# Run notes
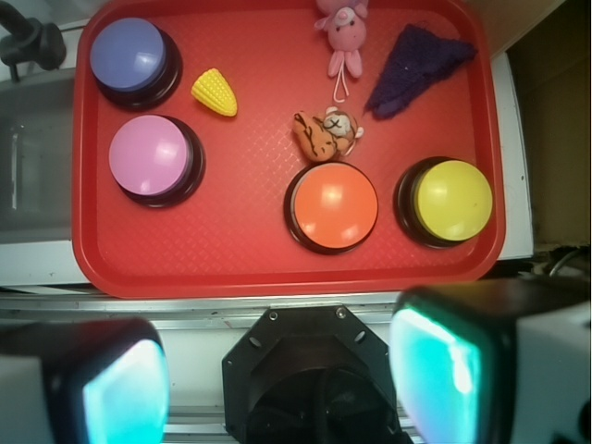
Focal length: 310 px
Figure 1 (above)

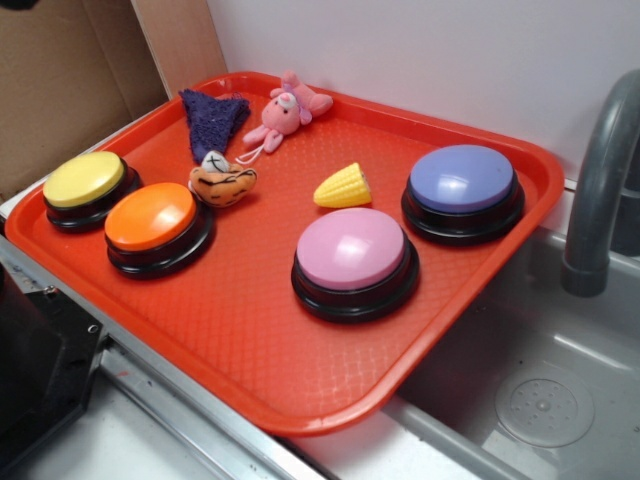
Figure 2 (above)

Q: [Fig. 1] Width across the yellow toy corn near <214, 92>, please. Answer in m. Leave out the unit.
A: 0.029
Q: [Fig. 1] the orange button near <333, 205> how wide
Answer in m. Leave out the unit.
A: 0.071
